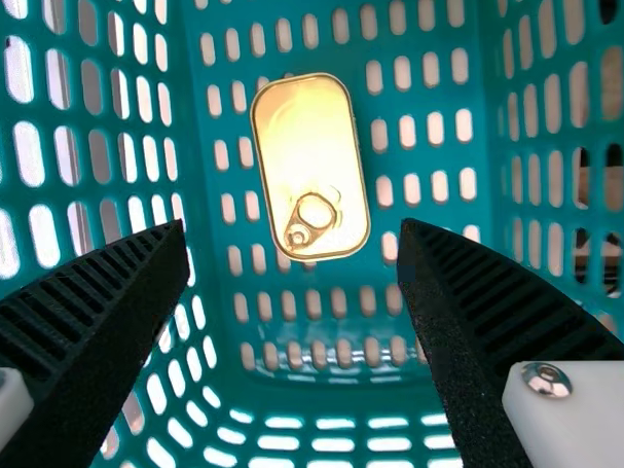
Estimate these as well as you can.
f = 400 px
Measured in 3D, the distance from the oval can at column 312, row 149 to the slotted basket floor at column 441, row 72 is 10.4 centimetres.
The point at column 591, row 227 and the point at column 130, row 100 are 23.6 centimetres apart.
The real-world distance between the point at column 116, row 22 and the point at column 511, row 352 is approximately 23.9 centimetres.
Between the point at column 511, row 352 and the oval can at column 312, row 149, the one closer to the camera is the point at column 511, row 352.
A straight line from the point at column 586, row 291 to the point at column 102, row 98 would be 24.9 centimetres long.
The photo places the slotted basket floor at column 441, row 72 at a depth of 25.3 centimetres.
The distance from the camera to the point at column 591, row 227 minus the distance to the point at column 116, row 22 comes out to -4.4 centimetres.
